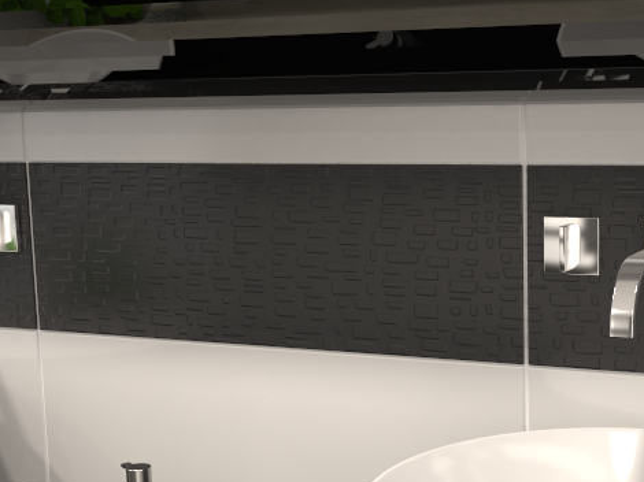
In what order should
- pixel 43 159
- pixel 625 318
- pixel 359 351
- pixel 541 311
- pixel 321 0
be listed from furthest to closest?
1. pixel 43 159
2. pixel 359 351
3. pixel 541 311
4. pixel 321 0
5. pixel 625 318

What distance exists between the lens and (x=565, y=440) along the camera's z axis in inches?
61.1

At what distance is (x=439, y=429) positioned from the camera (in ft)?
5.69

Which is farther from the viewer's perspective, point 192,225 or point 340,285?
point 192,225

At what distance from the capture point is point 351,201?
1.76 m

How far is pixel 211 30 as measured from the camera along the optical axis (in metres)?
1.58

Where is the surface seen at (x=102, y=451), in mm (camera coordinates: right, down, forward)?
(-359, 347, 2040)

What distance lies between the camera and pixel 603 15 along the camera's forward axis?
1333 millimetres

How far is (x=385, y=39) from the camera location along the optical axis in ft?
4.85

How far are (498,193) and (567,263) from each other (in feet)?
0.48

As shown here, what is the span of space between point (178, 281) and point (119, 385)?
22 cm

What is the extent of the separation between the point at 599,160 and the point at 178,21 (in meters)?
0.57

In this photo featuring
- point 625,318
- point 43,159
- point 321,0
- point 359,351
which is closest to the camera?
point 625,318

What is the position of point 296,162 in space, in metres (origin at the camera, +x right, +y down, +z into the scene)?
(-0.04, -0.12, 1.80)

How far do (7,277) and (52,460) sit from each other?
0.32 metres

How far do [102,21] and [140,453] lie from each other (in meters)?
0.72

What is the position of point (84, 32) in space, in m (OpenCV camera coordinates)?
(-0.31, -0.28, 1.68)

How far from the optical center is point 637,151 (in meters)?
1.55

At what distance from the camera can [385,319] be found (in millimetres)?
1757

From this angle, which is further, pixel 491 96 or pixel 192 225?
pixel 192 225

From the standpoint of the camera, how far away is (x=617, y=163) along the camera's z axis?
5.14 feet

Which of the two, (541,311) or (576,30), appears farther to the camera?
(541,311)

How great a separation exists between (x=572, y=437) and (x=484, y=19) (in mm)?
551
